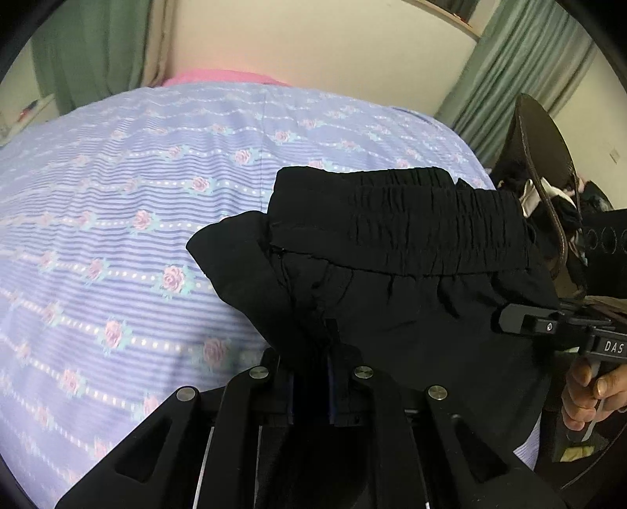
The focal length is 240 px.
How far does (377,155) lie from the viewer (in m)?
0.316

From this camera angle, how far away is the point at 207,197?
222 mm

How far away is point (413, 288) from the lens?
160 mm

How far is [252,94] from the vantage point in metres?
0.352

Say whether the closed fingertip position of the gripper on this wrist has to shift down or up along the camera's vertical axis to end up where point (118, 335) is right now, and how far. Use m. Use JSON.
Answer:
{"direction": "down", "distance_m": 0.020}

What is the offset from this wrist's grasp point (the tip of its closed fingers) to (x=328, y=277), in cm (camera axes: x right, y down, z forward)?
(1.0, -2.9, 1.4)

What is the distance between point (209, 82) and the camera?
1.193 feet

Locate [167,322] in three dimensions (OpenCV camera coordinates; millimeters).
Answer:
(-113, 43, 163)

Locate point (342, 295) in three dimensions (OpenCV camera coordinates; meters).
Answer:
(0.019, 0.016, 0.145)

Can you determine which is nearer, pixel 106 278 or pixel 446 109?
pixel 106 278

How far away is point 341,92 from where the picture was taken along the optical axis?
3.323ft

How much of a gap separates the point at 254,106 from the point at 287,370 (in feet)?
1.314

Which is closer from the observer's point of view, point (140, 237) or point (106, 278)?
point (106, 278)

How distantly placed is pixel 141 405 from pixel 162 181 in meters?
0.226

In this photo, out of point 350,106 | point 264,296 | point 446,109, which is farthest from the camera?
point 446,109

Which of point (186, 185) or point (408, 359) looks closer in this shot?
point (408, 359)

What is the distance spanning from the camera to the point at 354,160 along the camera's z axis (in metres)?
0.304

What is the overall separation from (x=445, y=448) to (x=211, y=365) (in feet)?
0.527

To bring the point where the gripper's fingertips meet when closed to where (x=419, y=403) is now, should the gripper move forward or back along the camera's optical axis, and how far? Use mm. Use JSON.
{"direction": "back", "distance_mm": 66}

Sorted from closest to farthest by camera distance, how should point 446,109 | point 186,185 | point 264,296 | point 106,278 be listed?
point 264,296
point 106,278
point 186,185
point 446,109

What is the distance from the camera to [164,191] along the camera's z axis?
21.5cm

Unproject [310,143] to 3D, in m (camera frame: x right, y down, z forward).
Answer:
(-0.002, -0.173, 0.302)

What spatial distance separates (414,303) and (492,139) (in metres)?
1.707

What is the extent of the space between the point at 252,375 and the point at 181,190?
22.0cm

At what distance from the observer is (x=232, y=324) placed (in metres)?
0.175

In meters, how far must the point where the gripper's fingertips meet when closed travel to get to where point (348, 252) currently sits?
0.054

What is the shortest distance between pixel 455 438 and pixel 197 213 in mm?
246
